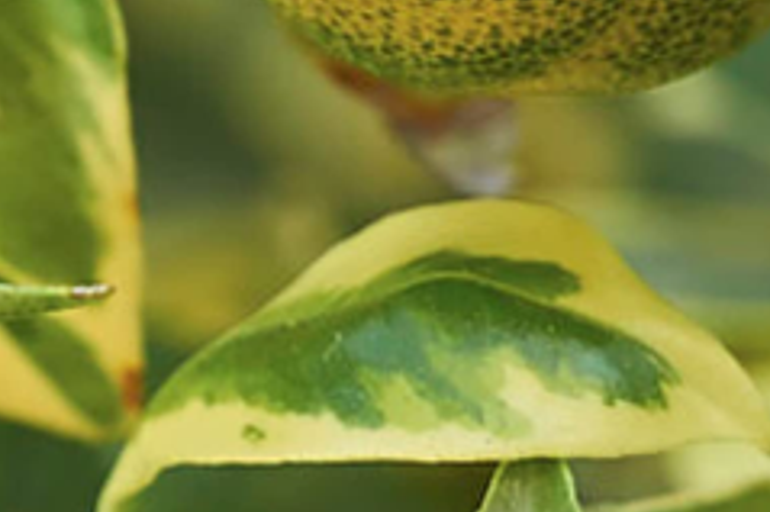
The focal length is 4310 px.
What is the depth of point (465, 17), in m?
0.20
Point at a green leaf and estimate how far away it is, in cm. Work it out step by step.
Location: (449, 359)
Edges: (165, 384), (713, 339)
Span in the image = √((713 − 165)² + (384 − 339)²) = 550 px
Physical span ≈ 2.6 cm
Depth = focal length × physical span / span in the image = 4310 × 2.6 / 550 = 20.4 cm
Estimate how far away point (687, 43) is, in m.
0.21
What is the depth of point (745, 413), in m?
0.20
